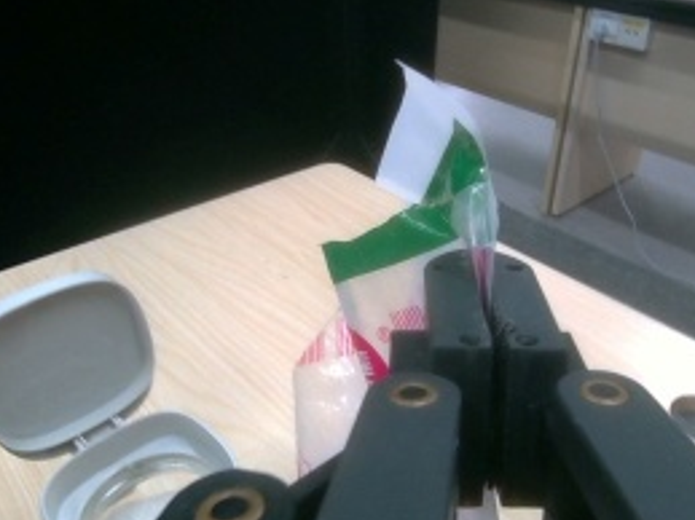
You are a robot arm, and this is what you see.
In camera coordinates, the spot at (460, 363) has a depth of 7.7 cm.
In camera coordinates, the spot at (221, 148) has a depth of 120.5 cm.
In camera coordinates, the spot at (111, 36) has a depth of 97.9 cm.
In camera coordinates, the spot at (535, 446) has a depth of 7.5 cm.
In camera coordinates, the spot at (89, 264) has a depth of 60.1 cm.
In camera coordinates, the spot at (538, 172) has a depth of 212.2 cm.
